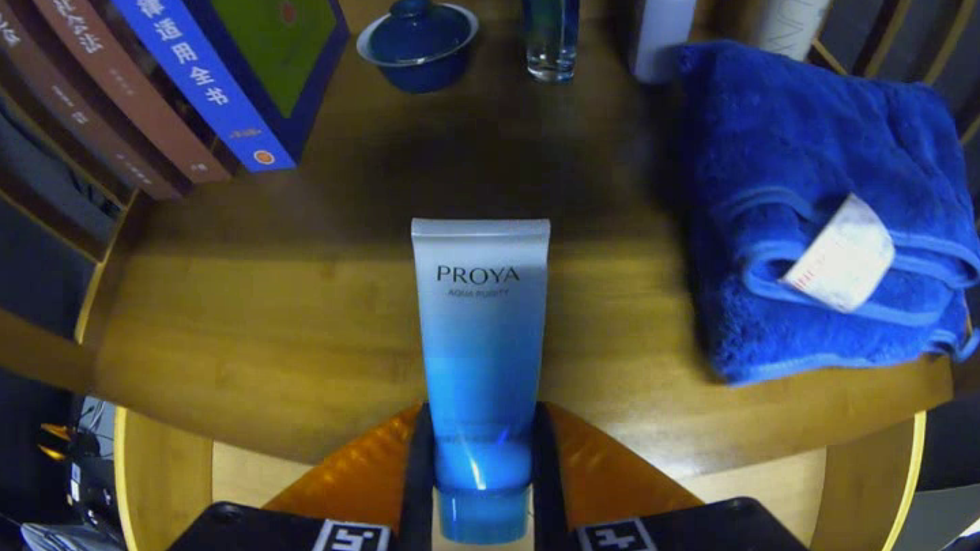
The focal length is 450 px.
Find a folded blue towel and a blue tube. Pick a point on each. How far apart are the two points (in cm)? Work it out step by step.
Folded blue towel: pixel (824, 204), depth ~ 13.4 cm
Blue tube: pixel (481, 366), depth ~ 11.7 cm
Offset in the image plane ~ 14.1 cm
Depth offset = 13.4 - 11.7 = 1.7 cm
Distance = sqrt(offset in the image plane**2 + depth offset**2) = sqrt(14.1**2 + 1.7**2) = 14.2 cm
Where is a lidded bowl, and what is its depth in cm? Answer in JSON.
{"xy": [418, 42], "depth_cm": 23.5}
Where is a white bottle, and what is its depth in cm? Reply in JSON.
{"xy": [664, 0], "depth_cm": 19.9}
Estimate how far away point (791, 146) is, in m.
0.141
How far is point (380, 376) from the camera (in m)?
0.190
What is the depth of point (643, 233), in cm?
21.4
